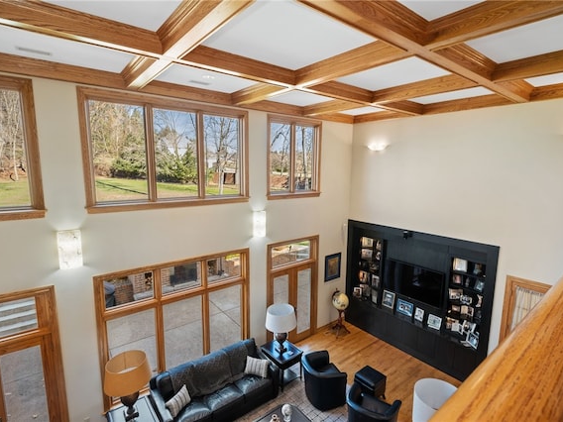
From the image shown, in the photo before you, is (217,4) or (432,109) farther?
(432,109)

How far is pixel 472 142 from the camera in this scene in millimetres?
5213

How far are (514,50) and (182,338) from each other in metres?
5.90

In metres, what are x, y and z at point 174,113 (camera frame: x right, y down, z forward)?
(-1.65, -1.51, 4.78)

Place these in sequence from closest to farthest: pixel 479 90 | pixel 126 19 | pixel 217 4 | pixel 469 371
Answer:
1. pixel 217 4
2. pixel 126 19
3. pixel 479 90
4. pixel 469 371

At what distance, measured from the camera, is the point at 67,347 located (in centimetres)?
402

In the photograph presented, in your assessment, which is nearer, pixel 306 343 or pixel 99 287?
pixel 99 287

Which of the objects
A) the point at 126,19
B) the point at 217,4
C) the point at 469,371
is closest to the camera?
the point at 217,4

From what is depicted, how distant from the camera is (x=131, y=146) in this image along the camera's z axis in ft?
14.7

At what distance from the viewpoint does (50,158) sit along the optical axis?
3.70 m

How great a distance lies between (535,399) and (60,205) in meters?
4.59

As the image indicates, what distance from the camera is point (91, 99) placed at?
159 inches

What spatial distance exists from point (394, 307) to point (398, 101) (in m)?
4.20

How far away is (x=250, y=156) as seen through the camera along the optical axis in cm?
550

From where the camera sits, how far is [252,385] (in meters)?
4.89

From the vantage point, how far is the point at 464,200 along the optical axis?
17.6 feet

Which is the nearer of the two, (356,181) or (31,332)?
(31,332)

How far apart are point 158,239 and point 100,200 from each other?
93 cm

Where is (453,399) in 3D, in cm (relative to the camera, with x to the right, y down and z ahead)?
(31, 34, 56)

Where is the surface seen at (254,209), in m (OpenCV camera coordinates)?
(-0.50, -0.03, 5.65)

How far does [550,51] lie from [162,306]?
583 cm

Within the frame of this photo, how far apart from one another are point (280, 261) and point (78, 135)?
4.04m

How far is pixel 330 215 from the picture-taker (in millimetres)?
6918
